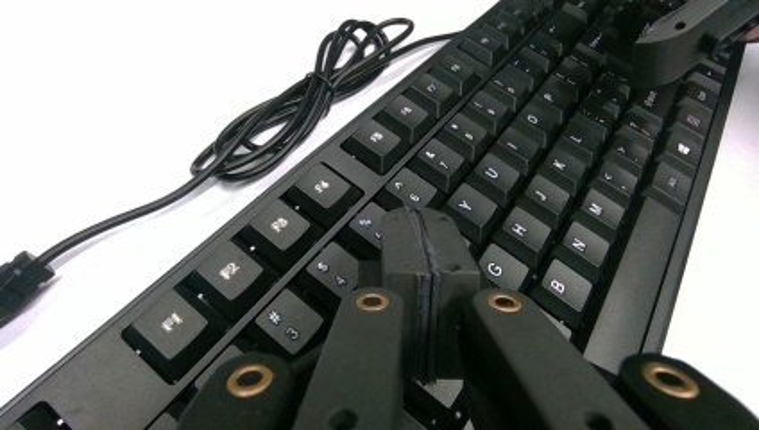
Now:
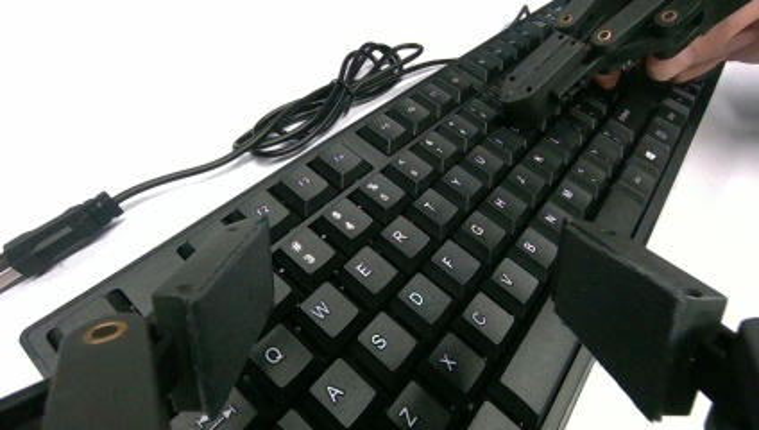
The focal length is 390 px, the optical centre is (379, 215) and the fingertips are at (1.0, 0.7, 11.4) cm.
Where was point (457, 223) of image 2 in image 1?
[472, 259]
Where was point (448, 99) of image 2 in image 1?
[449, 93]
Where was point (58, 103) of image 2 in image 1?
out of view
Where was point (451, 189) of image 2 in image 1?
[460, 215]
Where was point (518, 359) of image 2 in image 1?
out of view
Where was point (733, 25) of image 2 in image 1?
out of view
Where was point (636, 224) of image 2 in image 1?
[673, 240]
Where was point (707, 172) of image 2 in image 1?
[744, 159]
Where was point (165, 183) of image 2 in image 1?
[108, 229]
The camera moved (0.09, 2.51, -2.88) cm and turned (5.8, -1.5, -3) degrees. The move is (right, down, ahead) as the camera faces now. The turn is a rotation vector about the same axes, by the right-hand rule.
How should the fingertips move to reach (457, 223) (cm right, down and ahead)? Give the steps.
Same point in image 1: (472, 259)
Lens distortion: small
With the camera's turn undone = (472, 259) rotated by (-5.8, 1.5, 3) degrees = (481, 305)
Shift in y = 305 − 223 = 82 px
Pixels from centre = 305 − 215 = 90 px
Depth = (focal length × move down − pixels from centre × move ahead) / shift = (390 × 2.51 − 90 × (-2.88)) / 82 = (978.9 − (-259.2)) / 82 = 1238.1 / 82 = 15.1 cm
Right of the camera = (x − centre x) × depth / focal length = (457 − 379) × 15.1 / 390 = 3.0 cm
Down from the camera = (y − centre y) × depth / focal length = (223 − 215) × 15.1 / 390 = 0.3 cm
Offset = (right, down, depth) − fingertips = (3.0, 0.3, 15.1) − (1.0, 0.7, 11.4) = (2.0, -0.4, 3.7) cm
Would closing now pinch that exact spot? no
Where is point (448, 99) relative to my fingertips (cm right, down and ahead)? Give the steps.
Same point in image 1: (449, 93)
Lens distortion: small
With the camera's turn undone = (449, 93) rotated by (-5.8, 1.5, 3) degrees = (463, 139)
Shift in y = 139 − 99 = 40 px
Pixels from centre = 139 − 215 = -76 px
Depth = (focal length × move down − pixels from centre × move ahead) / shift = (390 × 2.51 − (-76) × (-2.88)) / 40 = (978.9 − 218.88) / 40 = 760.02 / 40 = 19.0 cm
Right of the camera = (x − centre x) × depth / focal length = (448 − 379) × 19.0 / 390 = 3.4 cm
Down from the camera = (y − centre y) × depth / focal length = (99 − 215) × 19.0 / 390 = -5.7 cm
Offset = (right, down, depth) − fingertips = (3.4, -5.7, 19.0) − (1.0, 0.7, 11.4) = (2.4, -6.4, 7.6) cm
Would closing now pinch that exact spot? no
